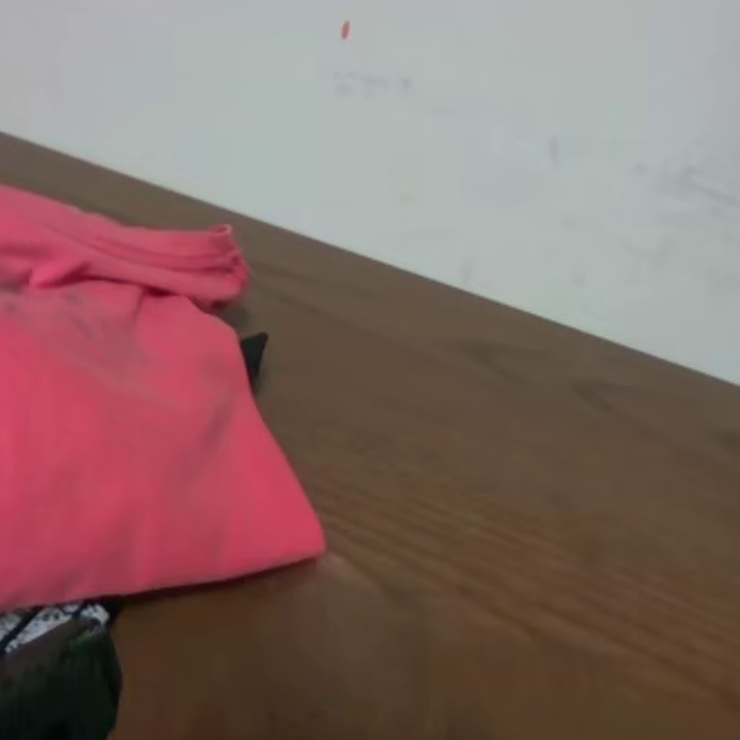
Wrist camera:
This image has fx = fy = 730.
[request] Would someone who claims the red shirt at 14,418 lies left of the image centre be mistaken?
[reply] No.
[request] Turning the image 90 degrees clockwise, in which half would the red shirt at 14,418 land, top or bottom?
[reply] Top.
